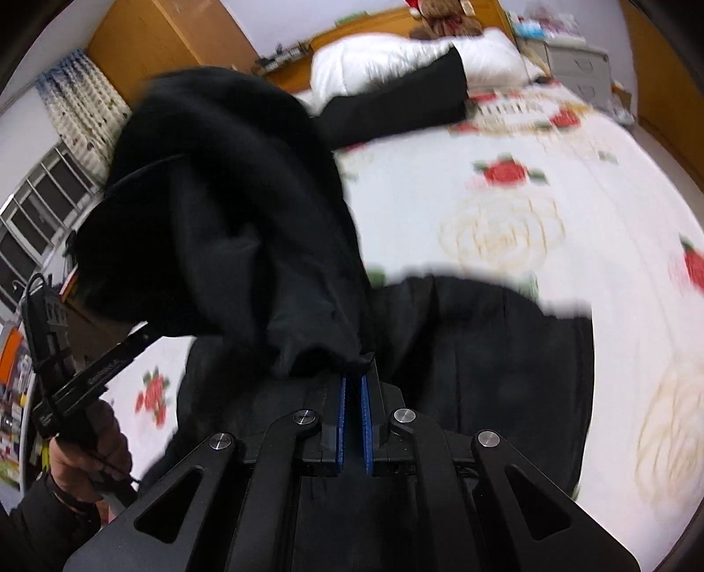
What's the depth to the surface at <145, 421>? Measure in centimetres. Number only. 39.1
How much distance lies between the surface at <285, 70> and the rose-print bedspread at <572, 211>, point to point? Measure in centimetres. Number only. 165.4
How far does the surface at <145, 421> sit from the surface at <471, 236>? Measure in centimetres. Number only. 68.5
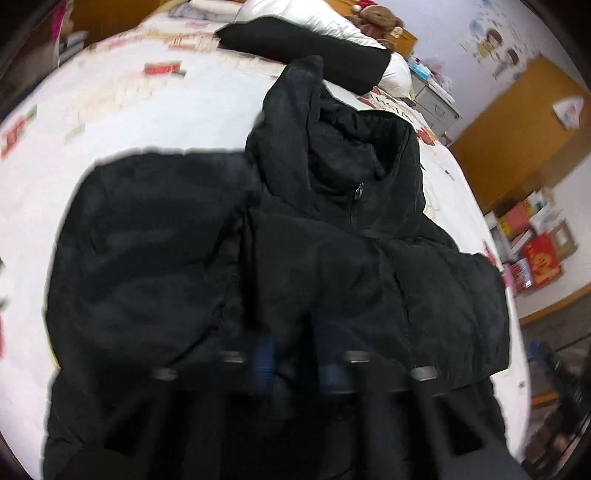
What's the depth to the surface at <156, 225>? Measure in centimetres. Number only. 10.8
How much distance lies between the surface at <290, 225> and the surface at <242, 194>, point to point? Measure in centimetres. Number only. 3.6
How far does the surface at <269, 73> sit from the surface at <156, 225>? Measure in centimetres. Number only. 51.8
